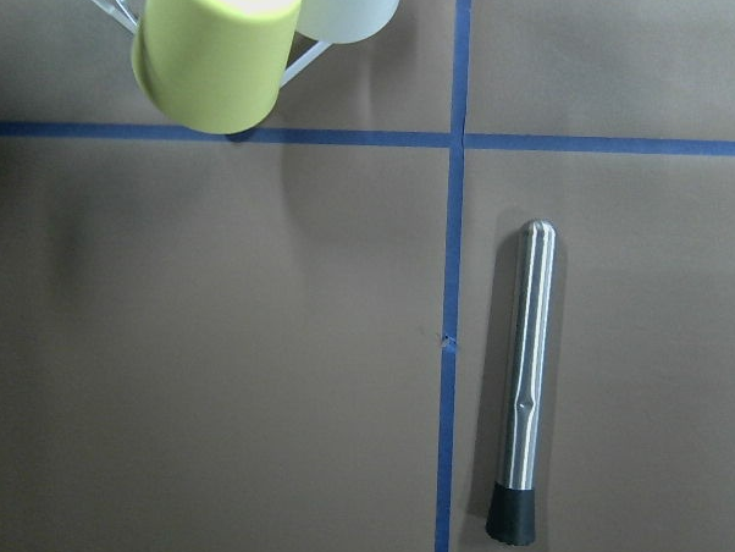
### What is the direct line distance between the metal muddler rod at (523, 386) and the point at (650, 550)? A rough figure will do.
15 cm

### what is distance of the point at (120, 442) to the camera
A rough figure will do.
39 cm

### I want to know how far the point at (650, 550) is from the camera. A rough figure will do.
38 cm

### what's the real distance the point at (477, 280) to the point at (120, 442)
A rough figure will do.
27 cm

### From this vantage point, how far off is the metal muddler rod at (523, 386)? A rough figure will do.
36 cm

